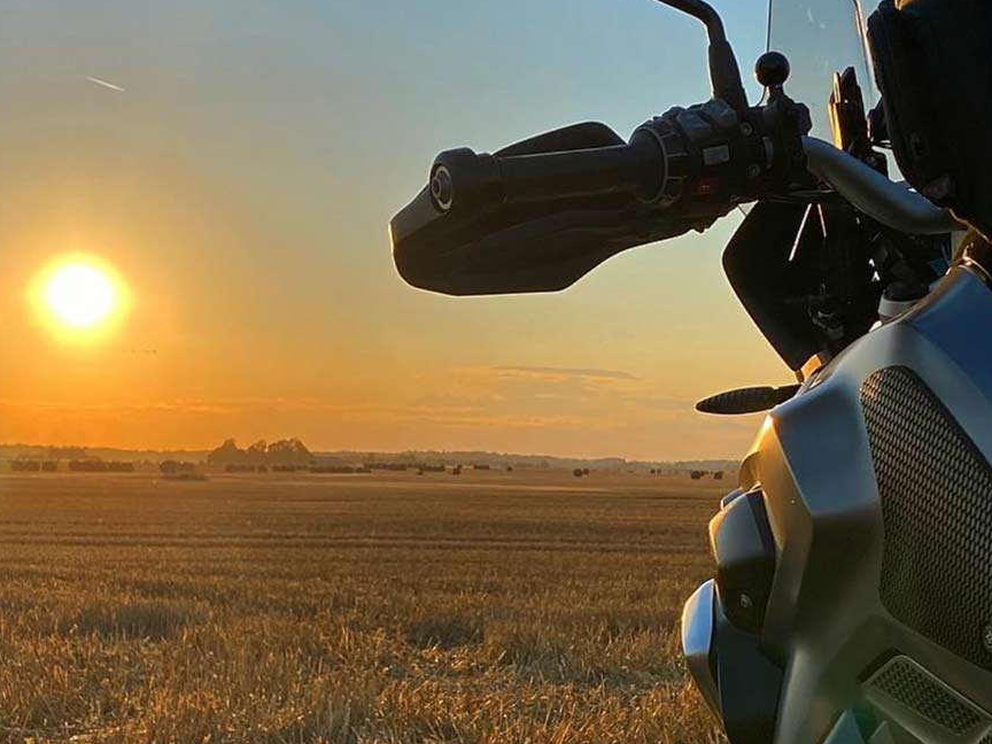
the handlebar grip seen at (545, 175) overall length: 11 cm
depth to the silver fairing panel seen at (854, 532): 90 cm
